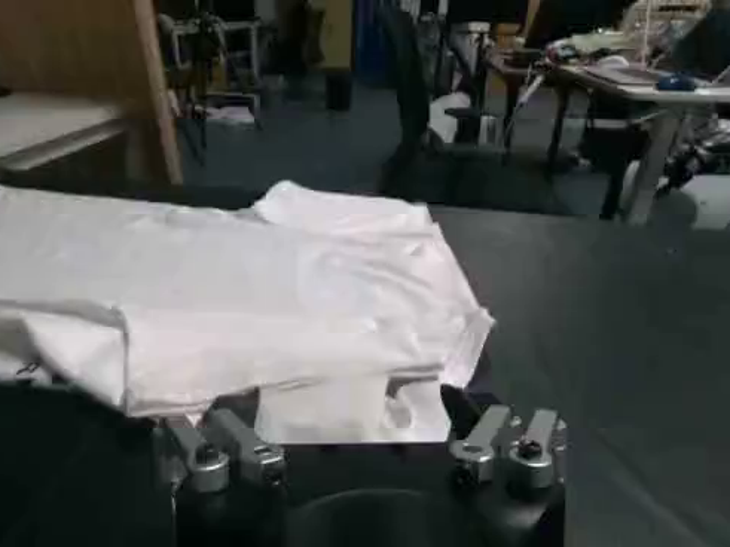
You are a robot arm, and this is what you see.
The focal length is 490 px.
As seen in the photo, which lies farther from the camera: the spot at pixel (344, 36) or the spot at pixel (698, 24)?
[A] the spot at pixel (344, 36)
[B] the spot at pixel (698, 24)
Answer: A
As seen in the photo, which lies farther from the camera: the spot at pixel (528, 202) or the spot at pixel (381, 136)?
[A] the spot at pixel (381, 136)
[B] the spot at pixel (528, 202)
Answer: A
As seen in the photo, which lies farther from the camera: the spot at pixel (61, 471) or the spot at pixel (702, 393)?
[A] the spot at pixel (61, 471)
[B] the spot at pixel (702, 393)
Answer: B
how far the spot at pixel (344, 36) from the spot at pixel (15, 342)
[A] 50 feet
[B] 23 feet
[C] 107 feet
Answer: B
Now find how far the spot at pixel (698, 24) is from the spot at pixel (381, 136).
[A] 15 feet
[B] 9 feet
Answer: B
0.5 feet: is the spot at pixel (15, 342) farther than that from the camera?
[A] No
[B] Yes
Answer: B
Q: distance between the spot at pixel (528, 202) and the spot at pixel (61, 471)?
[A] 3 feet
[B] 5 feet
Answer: B
